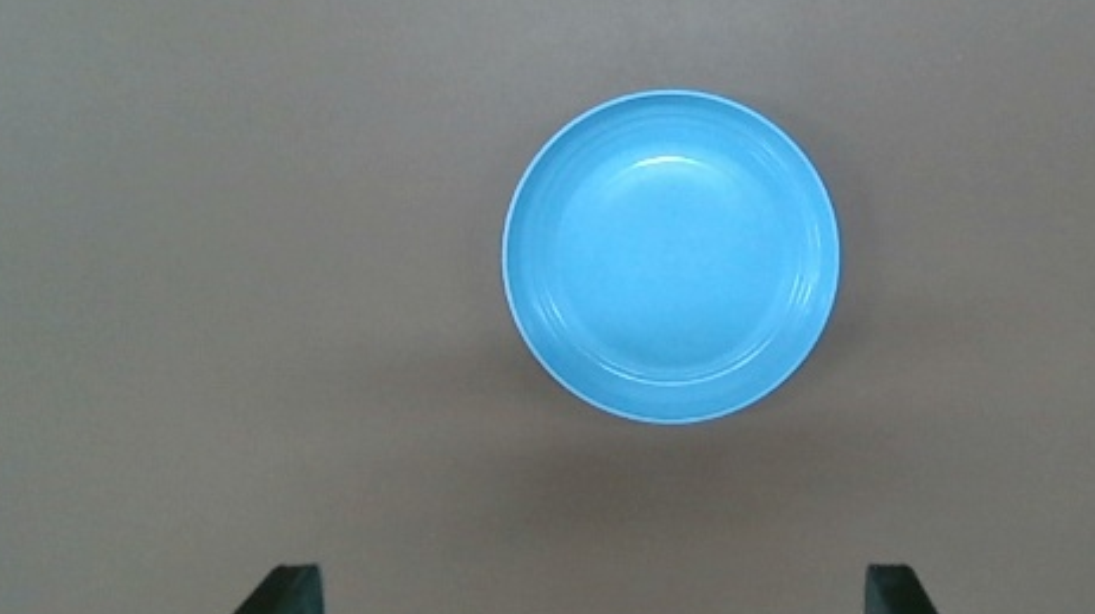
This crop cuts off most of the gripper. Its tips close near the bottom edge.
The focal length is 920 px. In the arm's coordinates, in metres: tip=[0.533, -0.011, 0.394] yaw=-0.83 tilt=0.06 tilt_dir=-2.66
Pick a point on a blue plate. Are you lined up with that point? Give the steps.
Blue plate: at (671, 226)
Going straight down, the gripper lands at: (647, 246)
Gap right in the image ≈ 0.015 m
Gap up in the image ≈ 0.012 m
Image right, in the arm's axes = (cos(yaw), sin(yaw)) = (cos(-0.83), sin(-0.83)) = (0.675, -0.738)
Image up, in the arm's axes = (-sin(yaw), cos(yaw)) = (0.738, 0.675)
Move = gap right × image right + gap up × image up = 0.015 × (0.675, -0.738) + 0.012 × (0.738, 0.675) = (0.019, -0.003) m
Goal = tip + move = (0.533, -0.011) + (0.019, -0.003) = (0.552, -0.014) m
Length of the move = √(0.019² + (-0.003)²) = 0.019 m
Lined up (within 0.02 m)? 0.019 < 0.02, so yes
